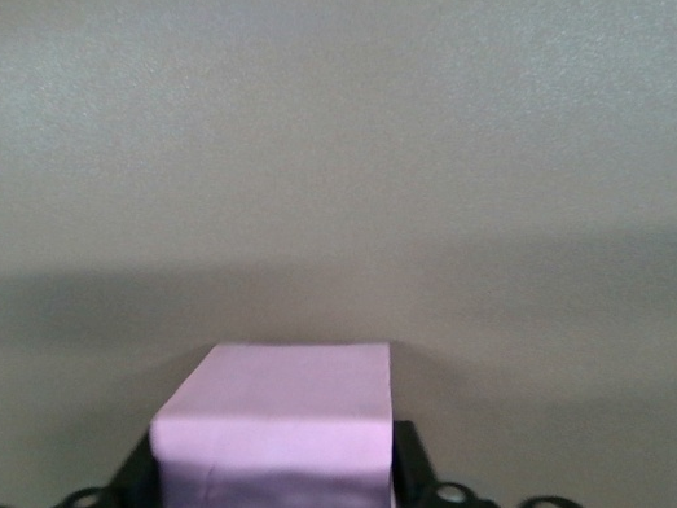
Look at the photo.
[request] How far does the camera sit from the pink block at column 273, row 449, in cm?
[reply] 12.7 centimetres.
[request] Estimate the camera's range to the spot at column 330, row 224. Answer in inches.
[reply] Around 7.2 inches.
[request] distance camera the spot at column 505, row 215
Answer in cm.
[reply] Its depth is about 17.8 centimetres.
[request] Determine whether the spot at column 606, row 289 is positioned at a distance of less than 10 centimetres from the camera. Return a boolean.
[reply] false
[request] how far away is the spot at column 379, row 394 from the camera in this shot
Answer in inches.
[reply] Looks like 5.6 inches.
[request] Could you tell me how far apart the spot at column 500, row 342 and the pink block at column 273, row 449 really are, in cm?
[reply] That's roughly 9.6 centimetres.
